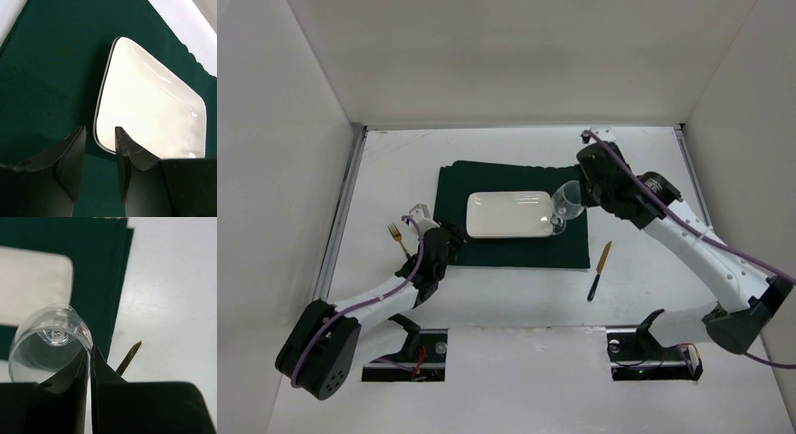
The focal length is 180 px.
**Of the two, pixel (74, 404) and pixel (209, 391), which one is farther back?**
pixel (209, 391)

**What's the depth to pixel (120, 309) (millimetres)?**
412

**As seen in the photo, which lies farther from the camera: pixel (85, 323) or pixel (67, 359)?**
pixel (85, 323)

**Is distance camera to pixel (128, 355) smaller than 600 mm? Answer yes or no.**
Yes.

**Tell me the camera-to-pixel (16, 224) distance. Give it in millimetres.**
375

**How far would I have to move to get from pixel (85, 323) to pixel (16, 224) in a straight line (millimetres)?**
263

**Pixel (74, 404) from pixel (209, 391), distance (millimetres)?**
477

